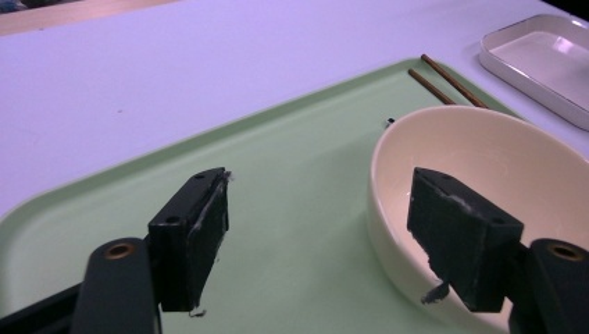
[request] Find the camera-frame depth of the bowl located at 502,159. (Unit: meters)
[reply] ~0.182m
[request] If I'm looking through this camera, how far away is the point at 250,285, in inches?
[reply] ~6.7in
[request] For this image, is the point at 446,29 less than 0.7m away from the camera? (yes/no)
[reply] Yes
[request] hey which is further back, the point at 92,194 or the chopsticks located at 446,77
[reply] The chopsticks located at 446,77
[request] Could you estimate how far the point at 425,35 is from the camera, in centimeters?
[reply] ~35.0cm
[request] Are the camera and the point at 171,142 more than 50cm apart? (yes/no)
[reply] No
